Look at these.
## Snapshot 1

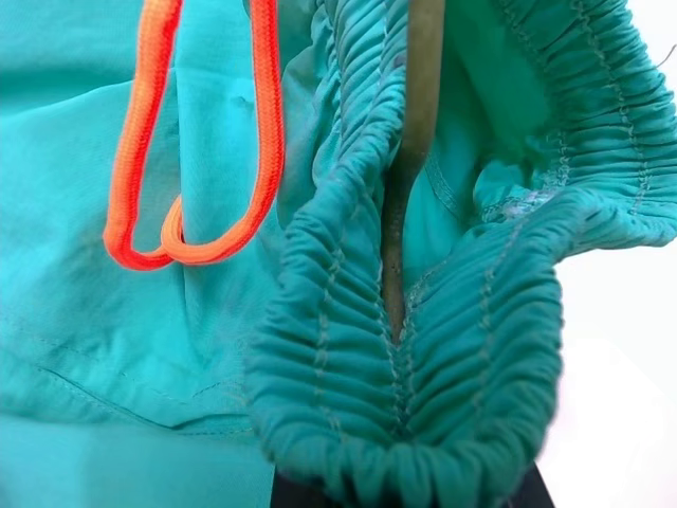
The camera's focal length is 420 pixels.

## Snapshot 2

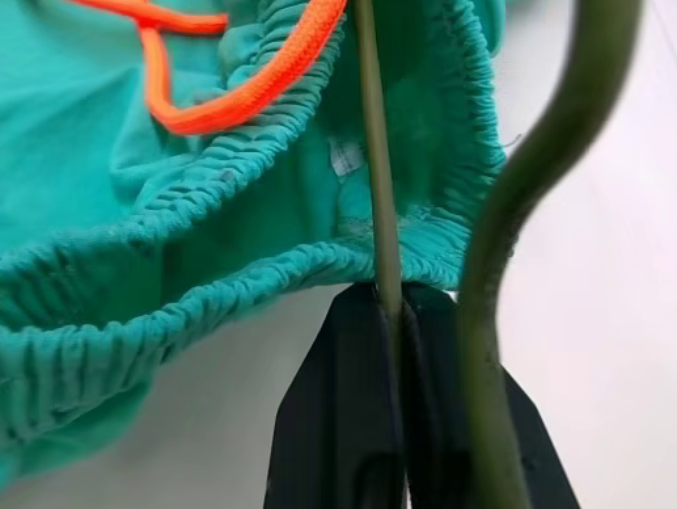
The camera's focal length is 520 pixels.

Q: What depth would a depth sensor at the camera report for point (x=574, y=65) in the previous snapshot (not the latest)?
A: 10.3 centimeters.
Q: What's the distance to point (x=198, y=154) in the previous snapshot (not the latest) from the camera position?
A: 13.5 centimeters.
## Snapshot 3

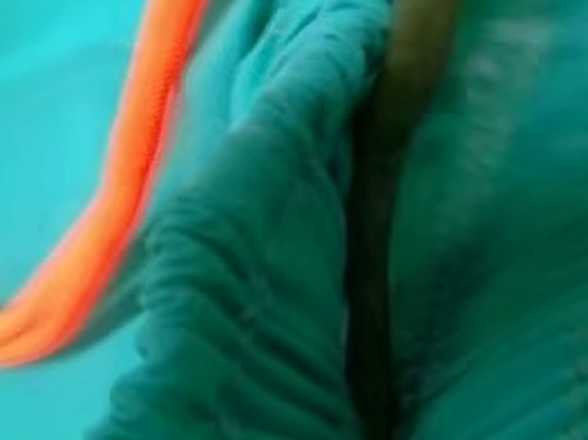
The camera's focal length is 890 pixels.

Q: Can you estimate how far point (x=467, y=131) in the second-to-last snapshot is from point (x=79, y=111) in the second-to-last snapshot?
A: 8.9 centimeters.
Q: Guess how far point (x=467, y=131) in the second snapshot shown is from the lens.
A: 11.1 centimeters.
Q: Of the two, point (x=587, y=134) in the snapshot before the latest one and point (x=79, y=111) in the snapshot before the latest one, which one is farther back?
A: Point (x=79, y=111) in the snapshot before the latest one.
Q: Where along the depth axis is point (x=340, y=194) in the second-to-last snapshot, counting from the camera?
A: 12.1 centimeters.
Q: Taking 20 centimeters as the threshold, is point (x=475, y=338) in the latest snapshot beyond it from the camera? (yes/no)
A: No.
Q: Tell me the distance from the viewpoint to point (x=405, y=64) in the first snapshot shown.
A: 8.1 centimeters.
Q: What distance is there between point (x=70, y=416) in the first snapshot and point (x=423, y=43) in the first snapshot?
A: 15.0 centimeters.
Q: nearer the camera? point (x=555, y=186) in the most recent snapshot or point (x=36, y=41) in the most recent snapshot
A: Point (x=555, y=186) in the most recent snapshot.
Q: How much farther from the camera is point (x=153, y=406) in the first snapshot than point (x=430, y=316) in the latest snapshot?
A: 4.8 centimeters.
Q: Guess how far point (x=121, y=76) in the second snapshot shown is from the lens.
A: 12.4 centimeters.
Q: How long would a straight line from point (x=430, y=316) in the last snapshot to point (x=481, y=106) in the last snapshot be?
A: 2.2 centimeters.
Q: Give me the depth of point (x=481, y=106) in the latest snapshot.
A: 9.3 centimeters.
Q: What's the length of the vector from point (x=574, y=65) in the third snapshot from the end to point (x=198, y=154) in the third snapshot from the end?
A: 11.0 centimeters.
